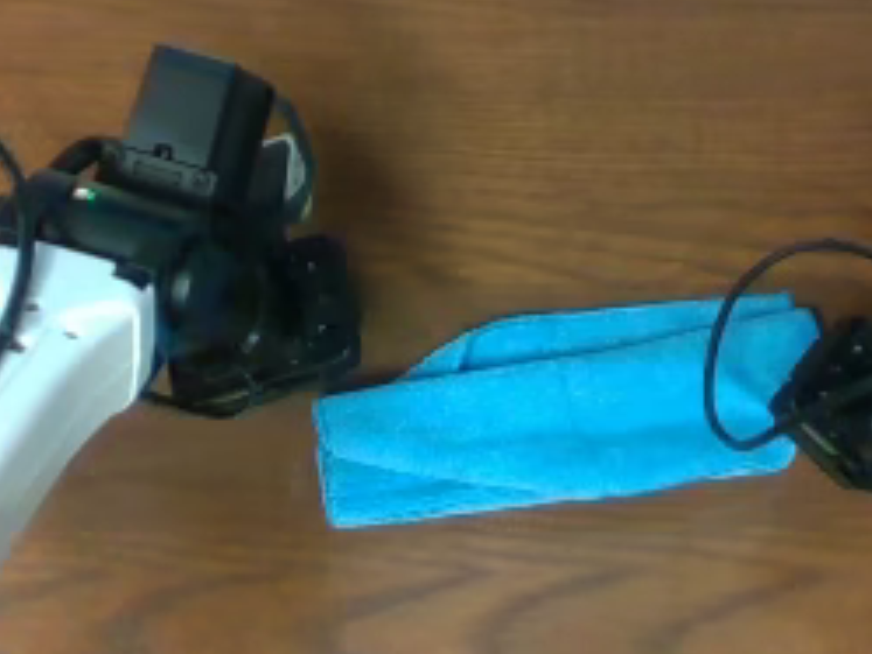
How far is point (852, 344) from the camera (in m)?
0.836
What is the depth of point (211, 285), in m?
0.642
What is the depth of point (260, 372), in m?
0.763
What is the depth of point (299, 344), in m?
0.764
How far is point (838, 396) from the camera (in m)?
0.832
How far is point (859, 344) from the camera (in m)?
0.838
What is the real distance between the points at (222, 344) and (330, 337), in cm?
6.0
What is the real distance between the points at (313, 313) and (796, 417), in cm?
26.0
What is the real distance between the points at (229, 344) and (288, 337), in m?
0.041
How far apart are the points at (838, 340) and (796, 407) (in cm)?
4.3
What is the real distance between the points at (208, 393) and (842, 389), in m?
0.326
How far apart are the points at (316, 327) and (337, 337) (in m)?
0.013
